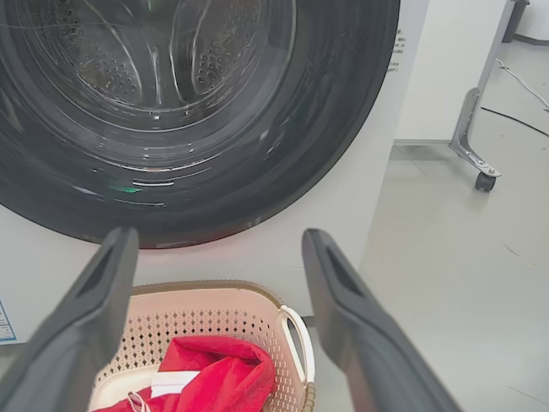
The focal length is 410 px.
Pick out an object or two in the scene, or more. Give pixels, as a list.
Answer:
- drum (148, 53)

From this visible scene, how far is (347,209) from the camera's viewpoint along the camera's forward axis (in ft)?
1.795

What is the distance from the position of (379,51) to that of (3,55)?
0.367 meters

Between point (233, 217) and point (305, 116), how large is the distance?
0.137 m

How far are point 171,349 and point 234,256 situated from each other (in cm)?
14.2

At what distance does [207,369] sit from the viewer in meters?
0.463

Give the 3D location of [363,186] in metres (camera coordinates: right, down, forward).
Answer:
(0.112, -0.025, 0.531)

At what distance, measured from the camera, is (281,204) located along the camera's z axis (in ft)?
1.548

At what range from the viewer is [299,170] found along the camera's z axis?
45.2 cm

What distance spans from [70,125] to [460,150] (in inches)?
43.50

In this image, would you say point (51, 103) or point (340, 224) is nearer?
point (51, 103)

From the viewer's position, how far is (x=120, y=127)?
0.437 meters

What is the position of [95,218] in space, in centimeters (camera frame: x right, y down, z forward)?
(-19.5, 1.4, 43.4)

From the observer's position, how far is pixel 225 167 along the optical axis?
446 mm

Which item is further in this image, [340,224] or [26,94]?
[340,224]

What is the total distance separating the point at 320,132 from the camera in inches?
17.29

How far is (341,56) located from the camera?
1.348 ft
